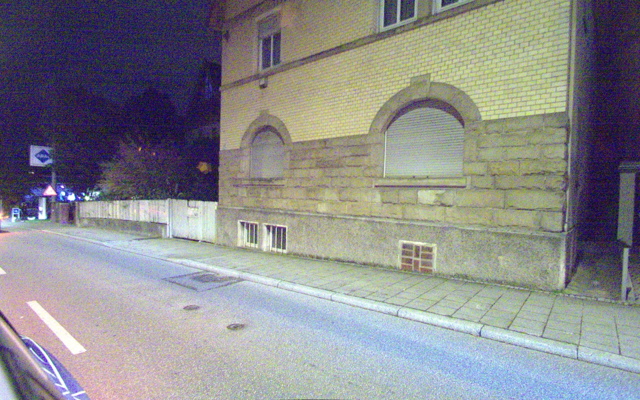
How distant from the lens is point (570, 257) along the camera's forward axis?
4848mm

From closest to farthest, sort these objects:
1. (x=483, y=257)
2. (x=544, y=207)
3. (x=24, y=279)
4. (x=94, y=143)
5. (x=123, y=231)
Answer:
(x=544, y=207) < (x=483, y=257) < (x=24, y=279) < (x=123, y=231) < (x=94, y=143)

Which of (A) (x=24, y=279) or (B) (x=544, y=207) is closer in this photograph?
(B) (x=544, y=207)

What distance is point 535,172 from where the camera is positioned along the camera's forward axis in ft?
16.9

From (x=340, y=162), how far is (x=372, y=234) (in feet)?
5.80

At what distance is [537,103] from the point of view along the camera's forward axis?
16.8ft

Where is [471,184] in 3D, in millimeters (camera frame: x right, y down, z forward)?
(2726, -238, 5803)

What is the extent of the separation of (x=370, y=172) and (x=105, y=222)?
1676 cm

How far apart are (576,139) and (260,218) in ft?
23.6

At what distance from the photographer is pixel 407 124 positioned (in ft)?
22.4

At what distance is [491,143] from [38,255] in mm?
12374

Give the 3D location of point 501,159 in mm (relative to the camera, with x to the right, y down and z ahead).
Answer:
(3075, -627, 5481)

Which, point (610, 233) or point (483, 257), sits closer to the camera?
point (483, 257)

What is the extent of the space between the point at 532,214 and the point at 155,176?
1685 centimetres

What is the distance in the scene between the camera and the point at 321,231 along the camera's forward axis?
26.1ft

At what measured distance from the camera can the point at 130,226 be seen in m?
15.6

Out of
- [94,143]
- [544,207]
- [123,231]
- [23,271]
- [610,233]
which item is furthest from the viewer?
[94,143]

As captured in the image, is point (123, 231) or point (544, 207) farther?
point (123, 231)

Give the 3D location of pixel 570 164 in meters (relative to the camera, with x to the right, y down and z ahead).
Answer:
(3.77, -0.49, 4.91)

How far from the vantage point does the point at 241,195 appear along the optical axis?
10.1 metres

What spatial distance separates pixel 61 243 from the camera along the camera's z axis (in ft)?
43.6

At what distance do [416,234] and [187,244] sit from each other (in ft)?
26.4

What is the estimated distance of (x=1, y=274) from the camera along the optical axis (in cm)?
723
